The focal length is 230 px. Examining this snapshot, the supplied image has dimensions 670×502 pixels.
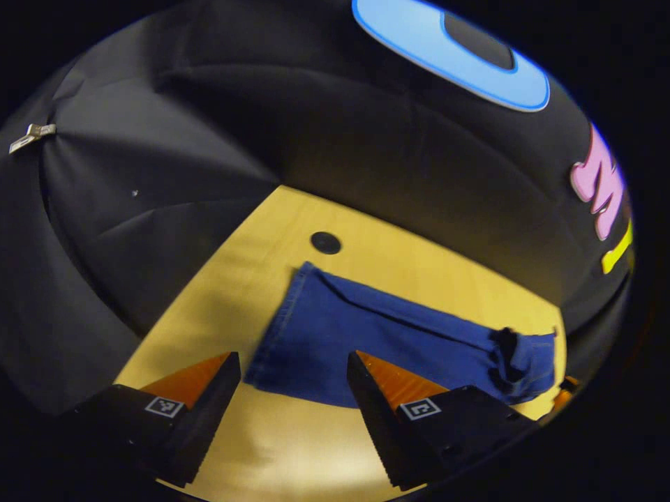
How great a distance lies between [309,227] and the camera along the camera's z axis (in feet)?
1.257

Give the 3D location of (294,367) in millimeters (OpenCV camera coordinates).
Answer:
(-41, 153, 224)

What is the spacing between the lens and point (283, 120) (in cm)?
28.3

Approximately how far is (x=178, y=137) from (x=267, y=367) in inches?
17.10

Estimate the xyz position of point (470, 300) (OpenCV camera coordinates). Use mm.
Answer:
(290, 114, 399)

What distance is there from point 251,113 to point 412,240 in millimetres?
402

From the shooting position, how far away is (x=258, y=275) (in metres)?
0.289

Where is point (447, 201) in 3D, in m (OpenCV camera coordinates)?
(0.204, -0.098, 0.357)

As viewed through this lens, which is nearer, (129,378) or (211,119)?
(129,378)

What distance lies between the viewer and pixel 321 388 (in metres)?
0.212

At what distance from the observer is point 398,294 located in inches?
13.79

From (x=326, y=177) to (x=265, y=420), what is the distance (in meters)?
0.424

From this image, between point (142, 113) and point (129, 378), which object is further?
point (142, 113)

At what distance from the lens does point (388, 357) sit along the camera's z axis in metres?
0.268

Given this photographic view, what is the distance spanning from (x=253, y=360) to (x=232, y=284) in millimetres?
116

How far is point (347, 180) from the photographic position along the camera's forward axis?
37.8cm

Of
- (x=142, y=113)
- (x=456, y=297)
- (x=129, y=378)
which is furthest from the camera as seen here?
(x=456, y=297)

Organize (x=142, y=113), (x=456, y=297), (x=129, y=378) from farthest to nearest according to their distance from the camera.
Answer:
(x=456, y=297) > (x=142, y=113) > (x=129, y=378)

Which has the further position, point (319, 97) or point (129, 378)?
point (319, 97)

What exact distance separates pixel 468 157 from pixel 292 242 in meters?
0.322

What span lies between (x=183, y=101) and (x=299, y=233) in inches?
13.46

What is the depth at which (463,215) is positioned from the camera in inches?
14.60

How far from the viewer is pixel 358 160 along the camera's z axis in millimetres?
333
